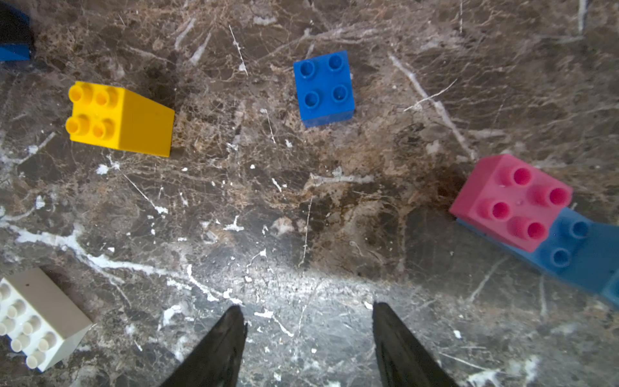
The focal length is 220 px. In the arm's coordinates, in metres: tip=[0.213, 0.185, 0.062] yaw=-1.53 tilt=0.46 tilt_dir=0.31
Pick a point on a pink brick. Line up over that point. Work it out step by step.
Pink brick: pixel (510, 199)
Spot straight below the gripper: (320, 270)
Gap right in the picture ≈ 0.090 m
Gap up in the picture ≈ 0.047 m
Picture right, in the arm's axes = (cos(yaw), sin(yaw)) = (cos(-1.53), sin(-1.53)) = (0.041, -0.999)
Picture up, in the arm's axes = (-sin(yaw), cos(yaw)) = (0.999, 0.041)
Move = gap right × picture right + gap up × picture up = 0.090 × (0.041, -0.999) + 0.047 × (0.999, 0.041) = (0.051, -0.088) m
Goal = tip + move = (0.213, 0.185) + (0.051, -0.088) = (0.264, 0.097) m
Length of the move = √(0.051² + (-0.088)²) = 0.102 m
Already lined up (within 0.02 m)? 0.102 ≥ 0.02, so no
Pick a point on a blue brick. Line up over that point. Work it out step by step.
Blue brick: pixel (325, 97)
Spot straight below the gripper: (320, 270)
Gap right in the picture ≈ 0.004 m
Gap up in the picture ≈ 0.101 m
Picture right, in the arm's axes = (cos(yaw), sin(yaw)) = (cos(-1.53), sin(-1.53)) = (0.041, -0.999)
Picture up, in the arm's axes = (-sin(yaw), cos(yaw)) = (0.999, 0.041)
Move = gap right × picture right + gap up × picture up = 0.004 × (0.041, -0.999) + 0.101 × (0.999, 0.041) = (0.101, 0.000) m
Goal = tip + move = (0.213, 0.185) + (0.101, 0.000) = (0.314, 0.185) m
Length of the move = √(0.101² + 0.000²) = 0.101 m
Already lined up (within 0.02 m)? 0.101 ≥ 0.02, so no
